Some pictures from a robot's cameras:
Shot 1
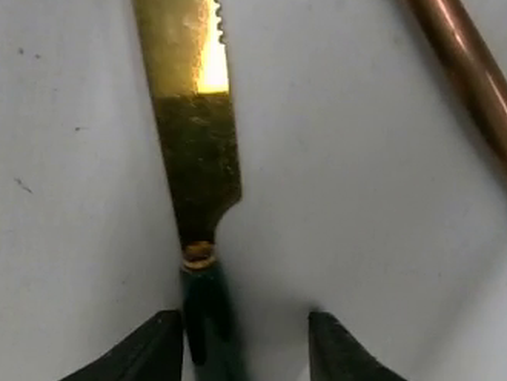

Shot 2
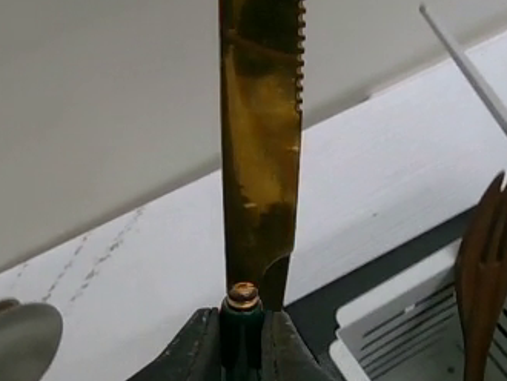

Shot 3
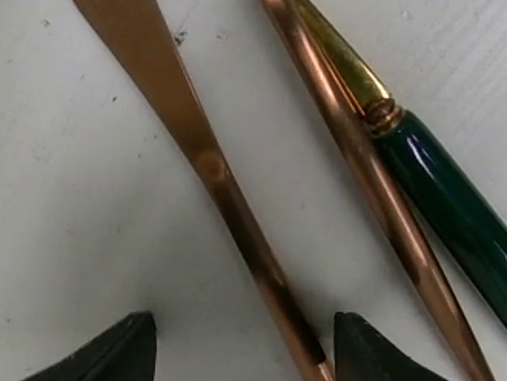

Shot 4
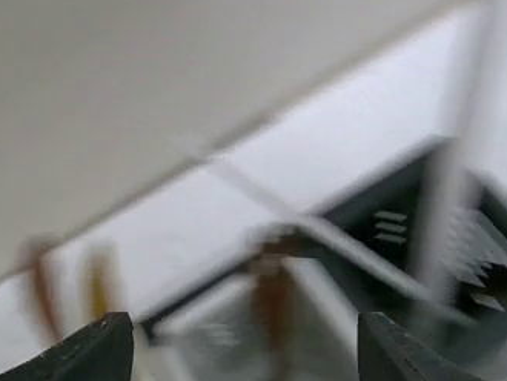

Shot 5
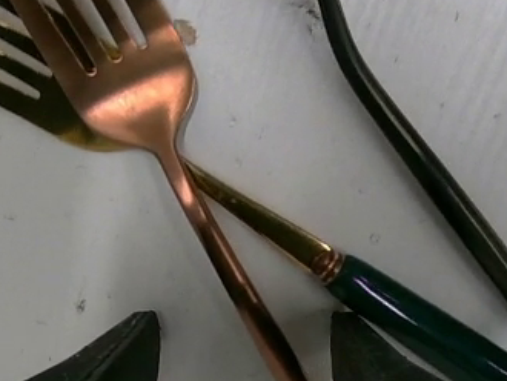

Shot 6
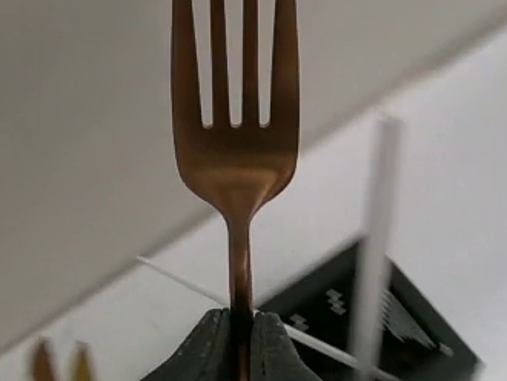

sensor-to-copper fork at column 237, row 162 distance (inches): 5
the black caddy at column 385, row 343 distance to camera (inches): 14
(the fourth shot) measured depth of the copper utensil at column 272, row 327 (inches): 11
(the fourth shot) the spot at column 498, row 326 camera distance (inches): 10
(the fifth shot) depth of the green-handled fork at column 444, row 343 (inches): 6
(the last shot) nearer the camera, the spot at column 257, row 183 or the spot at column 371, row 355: spot at column 257, row 183
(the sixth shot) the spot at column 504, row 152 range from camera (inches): 21
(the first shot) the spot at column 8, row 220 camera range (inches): 5
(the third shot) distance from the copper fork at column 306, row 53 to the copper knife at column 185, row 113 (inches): 1
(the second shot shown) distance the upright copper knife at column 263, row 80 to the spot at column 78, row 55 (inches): 8
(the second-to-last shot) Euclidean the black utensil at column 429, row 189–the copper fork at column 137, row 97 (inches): 3
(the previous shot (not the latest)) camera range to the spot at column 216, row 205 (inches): 5
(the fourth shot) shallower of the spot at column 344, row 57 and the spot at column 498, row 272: spot at column 498, row 272
